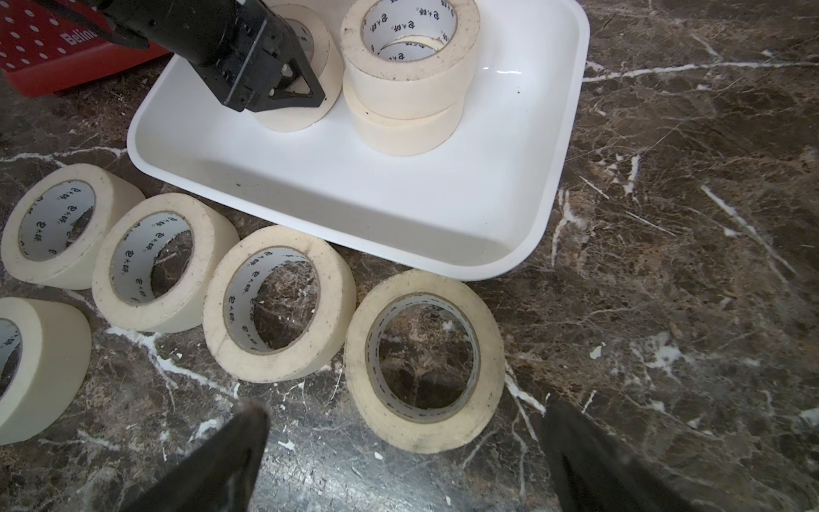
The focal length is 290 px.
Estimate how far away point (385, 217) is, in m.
0.271
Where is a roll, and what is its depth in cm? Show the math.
Pixel: (422, 431)
Edges: (346, 341), (503, 386)
Apparent size = √((503 − 346)² + (386 − 341)²) = 163 px
True size ≈ 11.1 cm
Depth = focal length × true size / apparent size = 290 × 11.1 / 163 = 19.7 cm
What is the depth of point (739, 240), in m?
0.229
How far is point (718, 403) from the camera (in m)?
0.200
